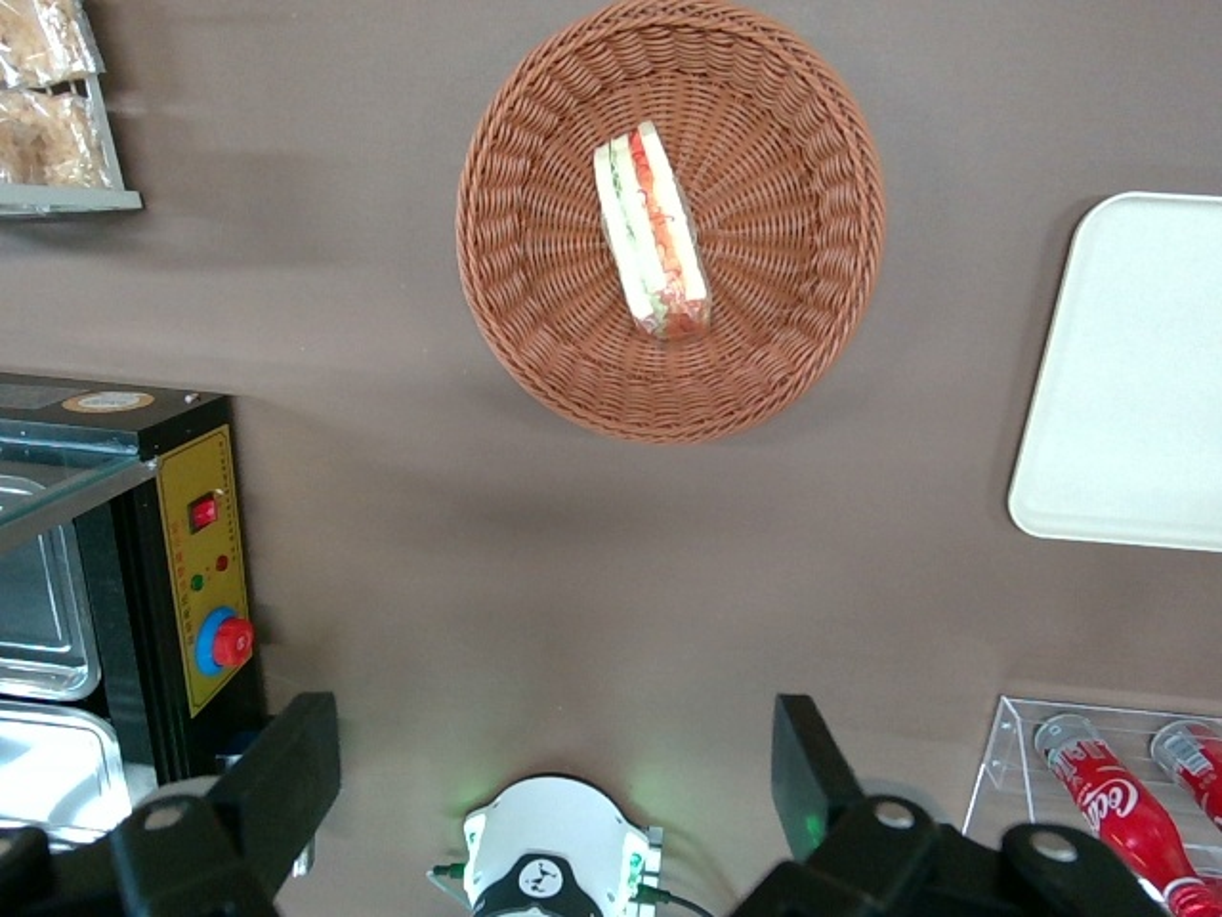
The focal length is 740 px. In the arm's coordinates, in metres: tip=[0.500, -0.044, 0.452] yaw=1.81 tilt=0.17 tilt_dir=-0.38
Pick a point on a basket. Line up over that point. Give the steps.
Basket: pixel (556, 325)
Where the gripper would land: (651, 367)
Gap right in the image: about -0.073 m
Gap up in the image: about 0.033 m
Image right, in the arm's axes = (cos(yaw), sin(yaw)) = (cos(1.81), sin(1.81)) = (-0.237, 0.972)
Image up, in the arm's axes = (-sin(yaw), cos(yaw)) = (-0.972, -0.237)
Move = gap right * image right + gap up * image up = -0.073 * (-0.237, 0.972) + 0.033 * (-0.972, -0.237) = (-0.015, -0.079) m
Target = tip + move = (0.500, -0.044) + (-0.015, -0.079) = (0.485, -0.123) m
Length of the move = sqrt((-0.015)^2 + (-0.079)^2) = 0.080 m
Already lined up (within 0.02 m)? 0.080 >= 0.02, so no
